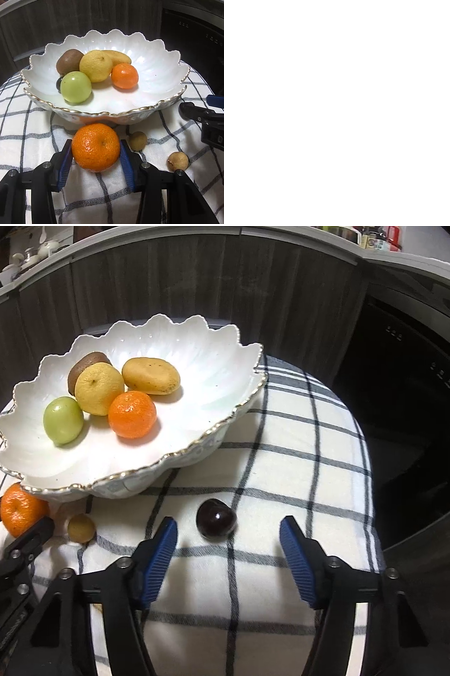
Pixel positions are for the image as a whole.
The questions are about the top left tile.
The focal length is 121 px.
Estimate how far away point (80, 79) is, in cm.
16.7
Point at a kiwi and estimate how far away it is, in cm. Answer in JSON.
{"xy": [69, 61], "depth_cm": 20.3}
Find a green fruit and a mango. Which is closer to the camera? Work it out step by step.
Green fruit: at (76, 87), depth ≈ 16.5 cm
Mango: at (120, 56), depth ≈ 21.9 cm
Compare the depths: 16.5 < 21.9
Answer: green fruit
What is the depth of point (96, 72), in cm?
17.7
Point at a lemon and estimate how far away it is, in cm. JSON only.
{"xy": [96, 65], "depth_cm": 17.2}
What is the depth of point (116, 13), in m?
0.518
